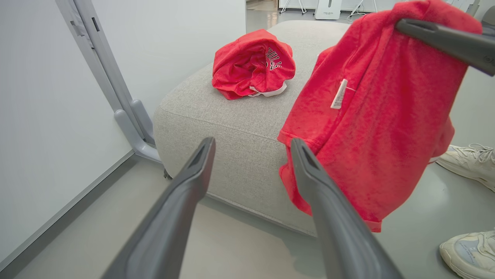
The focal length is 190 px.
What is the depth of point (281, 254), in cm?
49.0
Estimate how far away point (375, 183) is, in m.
0.20
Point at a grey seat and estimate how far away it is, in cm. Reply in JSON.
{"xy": [196, 115], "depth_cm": 40.8}
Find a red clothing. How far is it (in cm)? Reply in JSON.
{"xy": [375, 138], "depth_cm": 18.6}
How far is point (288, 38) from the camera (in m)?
0.71
